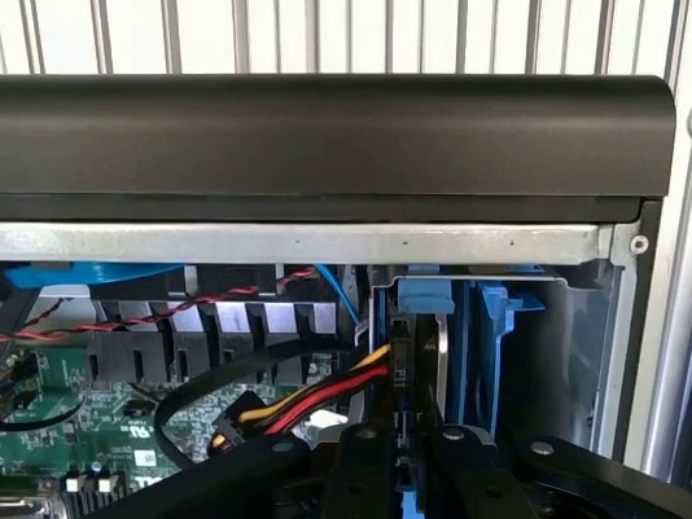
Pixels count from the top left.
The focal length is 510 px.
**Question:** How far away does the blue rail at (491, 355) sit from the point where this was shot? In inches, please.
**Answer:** 7.3

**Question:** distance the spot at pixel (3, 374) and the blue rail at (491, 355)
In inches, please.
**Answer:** 11.7

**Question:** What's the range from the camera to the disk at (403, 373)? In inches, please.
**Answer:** 6.4

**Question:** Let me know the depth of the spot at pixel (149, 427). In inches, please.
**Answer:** 12.9

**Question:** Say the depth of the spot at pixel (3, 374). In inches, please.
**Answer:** 12.5

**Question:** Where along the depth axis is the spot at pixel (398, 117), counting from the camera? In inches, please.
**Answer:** 5.0

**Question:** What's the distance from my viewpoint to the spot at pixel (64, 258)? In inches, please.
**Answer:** 5.6

